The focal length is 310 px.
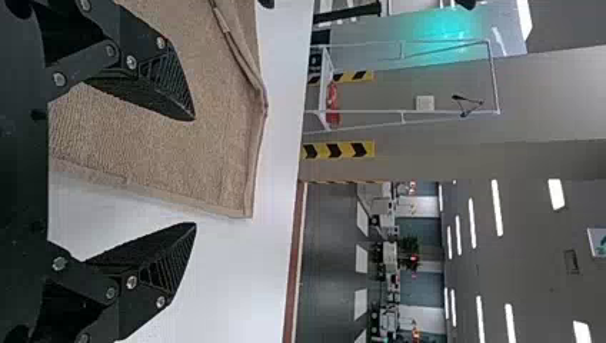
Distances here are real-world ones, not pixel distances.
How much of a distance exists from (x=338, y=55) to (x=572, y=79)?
1.625 meters

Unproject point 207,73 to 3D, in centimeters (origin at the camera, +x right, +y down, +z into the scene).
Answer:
(-10.8, -10.5, 33.6)

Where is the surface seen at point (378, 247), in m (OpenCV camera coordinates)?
(2.361, 2.610, 10.400)

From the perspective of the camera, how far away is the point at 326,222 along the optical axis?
4225 mm

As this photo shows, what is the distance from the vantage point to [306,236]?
133.19 inches

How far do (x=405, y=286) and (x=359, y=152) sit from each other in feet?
41.682

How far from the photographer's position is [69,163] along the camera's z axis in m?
0.191

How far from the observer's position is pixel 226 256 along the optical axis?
37.6cm

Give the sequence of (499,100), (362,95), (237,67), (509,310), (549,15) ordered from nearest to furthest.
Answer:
(237,67) → (499,100) → (362,95) → (549,15) → (509,310)

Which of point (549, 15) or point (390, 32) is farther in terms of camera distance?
point (549, 15)

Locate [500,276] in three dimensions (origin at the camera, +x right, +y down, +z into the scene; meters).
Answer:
(3.651, 2.010, 5.810)

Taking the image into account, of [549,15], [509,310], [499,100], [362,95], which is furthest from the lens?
[509,310]

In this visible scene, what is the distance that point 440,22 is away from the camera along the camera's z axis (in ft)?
8.048

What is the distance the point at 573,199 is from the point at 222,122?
407.7cm

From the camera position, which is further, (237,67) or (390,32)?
(390,32)

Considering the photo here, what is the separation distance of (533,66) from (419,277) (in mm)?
12715

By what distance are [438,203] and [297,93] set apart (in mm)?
14052

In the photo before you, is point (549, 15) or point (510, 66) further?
point (549, 15)

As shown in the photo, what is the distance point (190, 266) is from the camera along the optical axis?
12.27 inches

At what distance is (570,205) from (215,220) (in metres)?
4.118

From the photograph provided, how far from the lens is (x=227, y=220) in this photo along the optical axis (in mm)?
381

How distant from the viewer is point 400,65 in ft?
7.965

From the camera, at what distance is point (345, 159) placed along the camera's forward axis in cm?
247.2
